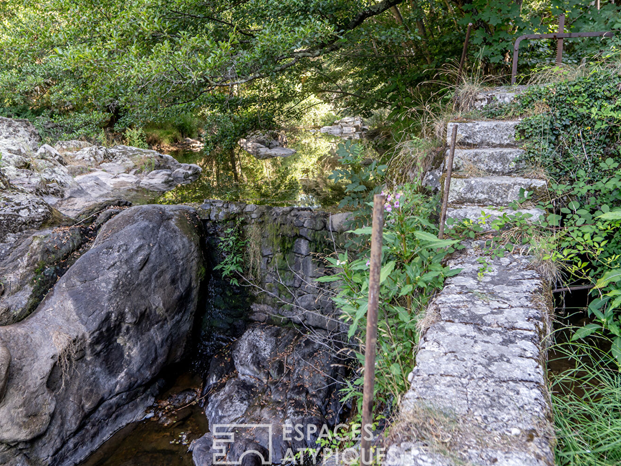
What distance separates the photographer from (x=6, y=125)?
9705 mm

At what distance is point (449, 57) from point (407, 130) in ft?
5.02

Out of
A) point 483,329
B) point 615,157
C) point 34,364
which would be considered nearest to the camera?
point 483,329

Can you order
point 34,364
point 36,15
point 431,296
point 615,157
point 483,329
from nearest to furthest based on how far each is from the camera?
point 483,329 < point 431,296 < point 615,157 < point 34,364 < point 36,15

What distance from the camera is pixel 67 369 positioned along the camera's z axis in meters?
4.18

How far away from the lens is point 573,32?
16.4 ft

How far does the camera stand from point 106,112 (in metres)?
10.7

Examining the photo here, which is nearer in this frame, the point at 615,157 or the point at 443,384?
the point at 443,384

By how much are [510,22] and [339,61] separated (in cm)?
299

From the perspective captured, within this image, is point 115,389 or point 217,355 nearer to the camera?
point 115,389

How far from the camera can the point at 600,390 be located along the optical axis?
2.04 metres

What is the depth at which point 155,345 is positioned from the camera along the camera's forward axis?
4842mm

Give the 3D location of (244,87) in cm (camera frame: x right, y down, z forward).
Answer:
(-119, -262, 705)

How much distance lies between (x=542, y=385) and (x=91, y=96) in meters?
6.66

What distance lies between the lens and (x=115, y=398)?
4.48m

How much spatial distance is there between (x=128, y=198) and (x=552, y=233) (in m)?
7.05

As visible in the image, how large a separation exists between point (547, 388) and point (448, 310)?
2.04ft

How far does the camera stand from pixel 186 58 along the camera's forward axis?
13.8 feet

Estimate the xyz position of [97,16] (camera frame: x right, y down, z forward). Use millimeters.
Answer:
(-2383, -2417, 4340)

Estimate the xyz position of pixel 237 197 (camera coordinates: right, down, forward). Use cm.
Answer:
(-132, -63, 697)

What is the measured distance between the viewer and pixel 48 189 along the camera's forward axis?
6495 mm

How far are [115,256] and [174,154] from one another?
8.17m

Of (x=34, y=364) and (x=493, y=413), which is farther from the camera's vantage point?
(x=34, y=364)
